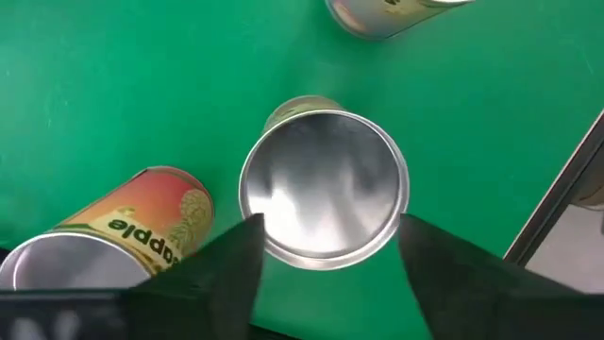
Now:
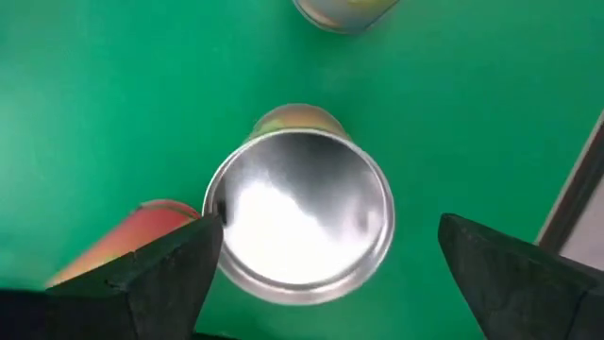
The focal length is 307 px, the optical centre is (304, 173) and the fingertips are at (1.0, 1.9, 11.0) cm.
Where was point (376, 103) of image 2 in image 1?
[386, 105]
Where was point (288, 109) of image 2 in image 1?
[307, 97]
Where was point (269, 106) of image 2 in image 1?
[288, 92]
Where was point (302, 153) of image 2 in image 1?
[329, 131]
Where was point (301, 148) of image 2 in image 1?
[328, 126]
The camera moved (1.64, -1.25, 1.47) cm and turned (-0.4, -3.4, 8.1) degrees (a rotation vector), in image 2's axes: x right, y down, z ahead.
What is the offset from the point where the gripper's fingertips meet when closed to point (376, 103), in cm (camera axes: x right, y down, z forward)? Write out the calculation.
In image 1: (386, 105)
Lens distortion: small
With the camera's turn undone = (386, 105) rotated by (0.4, 3.4, -8.1) degrees = (395, 89)
Parallax in x = 395 - 376 = 19 px
Pixels from centre = 395 - 304 = 91 px
Depth = (focal length × move right - pixels from centre × move ahead) / parallax = (307 × 1.64 - 91 × 1.47) / 19 = (503.48 - 133.77) / 19 = 369.71 / 19 = 19.5 cm
Right of the camera = (x - centre x) × depth / focal length = (376 - 304) × 19.5 / 307 = 4.6 cm
Down from the camera = (y - centre y) × depth / focal length = (103 - 173) × 19.5 / 307 = -4.4 cm
From the fingertips = (right, down, depth) - fingertips = (4.6, -4.4, 19.5) - (1.0, 1.9, 11.0) = (3.6, -6.3, 8.5) cm
Would closing now pinch that exact spot? no
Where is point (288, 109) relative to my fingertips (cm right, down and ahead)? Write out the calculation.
In image 1: (307, 97)
Lens distortion: small
With the camera's turn undone = (307, 97) rotated by (0.4, 3.4, -8.1) degrees = (314, 94)
Parallax in x = 314 - 288 = 26 px
Pixels from centre = 314 - 304 = 10 px
Depth = (focal length × move right - pixels from centre × move ahead) / parallax = (307 × 1.64 - 10 × 1.47) / 26 = (503.48 - 14.7) / 26 = 488.78 / 26 = 18.8 cm
Right of the camera = (x - centre x) × depth / focal length = (288 - 304) × 18.8 / 307 = -1.0 cm
Down from the camera = (y - centre y) × depth / focal length = (109 - 173) × 18.8 / 307 = -3.9 cm
From the fingertips = (right, down, depth) - fingertips = (-1.0, -3.9, 18.8) - (1.0, 1.9, 11.0) = (-2.0, -5.8, 7.8) cm
Would closing now pinch that exact spot? no
